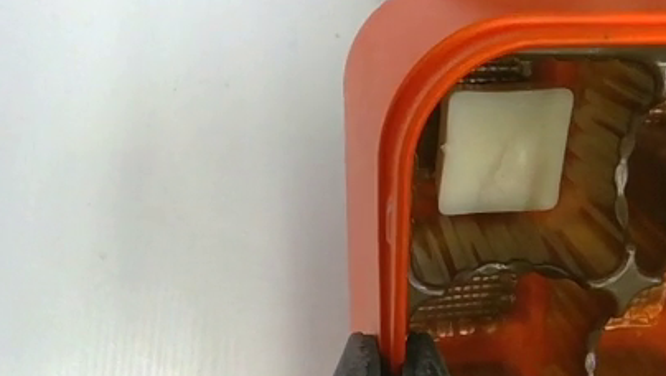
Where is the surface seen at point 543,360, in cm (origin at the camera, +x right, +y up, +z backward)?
(5.7, -4.6, -18.4)

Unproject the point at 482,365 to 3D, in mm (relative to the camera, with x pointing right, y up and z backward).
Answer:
(41, -48, -187)

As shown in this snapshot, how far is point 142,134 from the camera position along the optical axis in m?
0.33

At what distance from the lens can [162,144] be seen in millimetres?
330

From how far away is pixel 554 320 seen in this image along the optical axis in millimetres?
179

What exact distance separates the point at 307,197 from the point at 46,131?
4.55 inches

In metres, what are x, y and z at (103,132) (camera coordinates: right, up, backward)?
(-0.100, 0.023, -0.328)

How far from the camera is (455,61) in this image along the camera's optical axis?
0.11 meters

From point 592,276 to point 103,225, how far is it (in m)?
0.22

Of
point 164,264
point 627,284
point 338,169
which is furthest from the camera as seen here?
point 338,169

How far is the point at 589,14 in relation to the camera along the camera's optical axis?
0.375 feet

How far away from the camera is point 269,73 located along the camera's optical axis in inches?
13.58

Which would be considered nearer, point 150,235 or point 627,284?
point 627,284

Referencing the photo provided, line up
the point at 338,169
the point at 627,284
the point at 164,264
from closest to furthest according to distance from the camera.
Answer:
the point at 627,284, the point at 164,264, the point at 338,169

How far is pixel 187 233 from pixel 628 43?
23.7cm

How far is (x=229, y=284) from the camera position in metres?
0.32

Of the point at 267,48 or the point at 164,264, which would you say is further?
the point at 267,48

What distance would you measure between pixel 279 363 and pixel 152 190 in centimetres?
9.4

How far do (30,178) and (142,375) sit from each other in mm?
97

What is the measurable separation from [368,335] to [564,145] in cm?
6.3

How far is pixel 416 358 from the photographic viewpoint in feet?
0.39

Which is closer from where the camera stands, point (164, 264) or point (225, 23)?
point (164, 264)

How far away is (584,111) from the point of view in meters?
0.16
